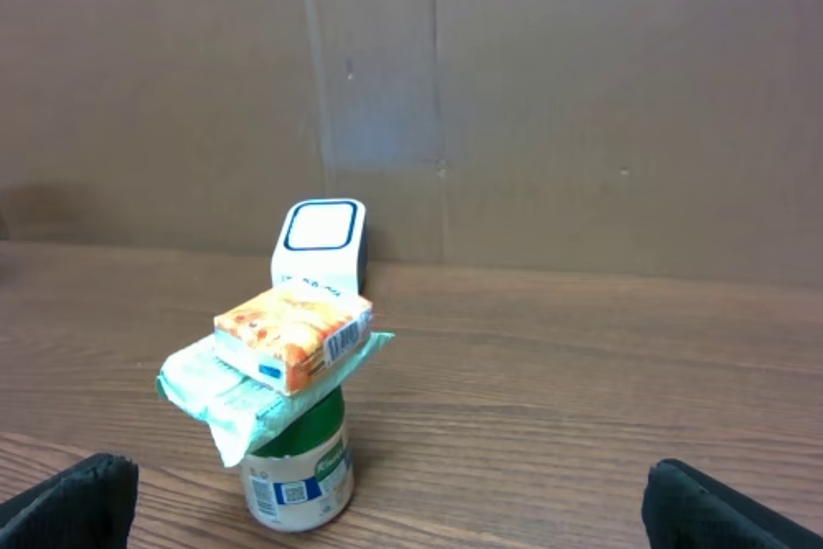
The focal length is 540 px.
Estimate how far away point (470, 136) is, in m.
0.583
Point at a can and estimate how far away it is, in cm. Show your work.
Position in the image: (299, 482)
Endpoints: (252, 514), (347, 443)
Size in the image = √((347 − 252)² + (514 − 443)²) = 119 px
Physical size ≈ 6.9 cm
Distance from the camera = focal length × physical size / size in the image = 540 × 6.9 / 119 = 31.3 cm
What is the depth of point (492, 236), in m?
0.623
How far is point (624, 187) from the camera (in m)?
0.552
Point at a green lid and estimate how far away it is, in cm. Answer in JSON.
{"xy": [317, 424], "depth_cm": 28.9}
